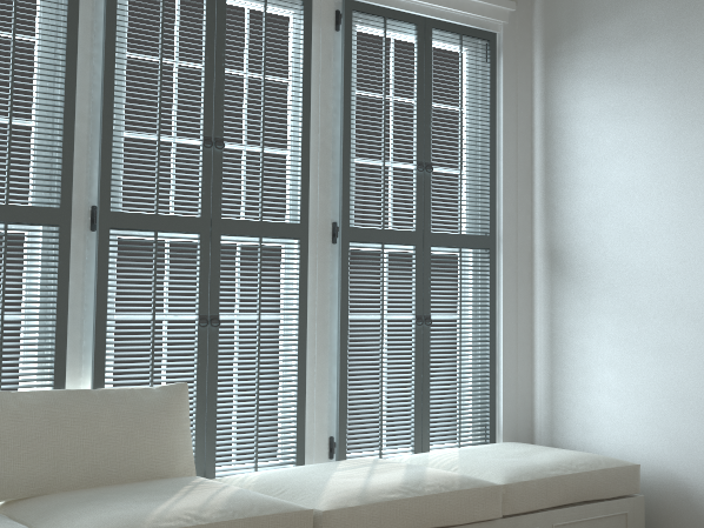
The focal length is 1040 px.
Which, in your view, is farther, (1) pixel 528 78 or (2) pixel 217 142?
(1) pixel 528 78

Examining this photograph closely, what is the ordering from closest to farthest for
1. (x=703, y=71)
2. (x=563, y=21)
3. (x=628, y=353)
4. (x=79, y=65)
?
1. (x=79, y=65)
2. (x=703, y=71)
3. (x=628, y=353)
4. (x=563, y=21)

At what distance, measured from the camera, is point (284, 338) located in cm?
427

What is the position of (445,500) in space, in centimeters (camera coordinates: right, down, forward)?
(32, 81, 359)

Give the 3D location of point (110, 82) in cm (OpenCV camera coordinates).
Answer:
(-86, -65, 377)

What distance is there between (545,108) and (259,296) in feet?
5.70

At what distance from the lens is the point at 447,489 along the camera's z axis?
3.62 metres

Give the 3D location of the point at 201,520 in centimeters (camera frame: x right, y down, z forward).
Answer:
(-43, 75, 313)

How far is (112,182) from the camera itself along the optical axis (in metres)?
3.84

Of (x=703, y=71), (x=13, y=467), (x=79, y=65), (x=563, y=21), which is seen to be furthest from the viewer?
(x=563, y=21)

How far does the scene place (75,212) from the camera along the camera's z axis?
3.75m

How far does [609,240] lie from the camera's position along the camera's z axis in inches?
179

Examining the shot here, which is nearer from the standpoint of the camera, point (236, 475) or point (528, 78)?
point (236, 475)

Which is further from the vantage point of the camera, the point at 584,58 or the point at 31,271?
the point at 584,58

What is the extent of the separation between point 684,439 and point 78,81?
2.72 meters

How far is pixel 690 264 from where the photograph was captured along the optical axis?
13.7ft

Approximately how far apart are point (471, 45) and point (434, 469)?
2058mm

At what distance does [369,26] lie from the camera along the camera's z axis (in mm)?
4507

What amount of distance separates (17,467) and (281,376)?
108cm

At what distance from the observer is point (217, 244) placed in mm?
3994

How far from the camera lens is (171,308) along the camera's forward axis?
3885mm

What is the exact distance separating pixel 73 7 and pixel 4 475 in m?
1.59

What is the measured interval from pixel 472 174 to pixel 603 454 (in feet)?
4.57
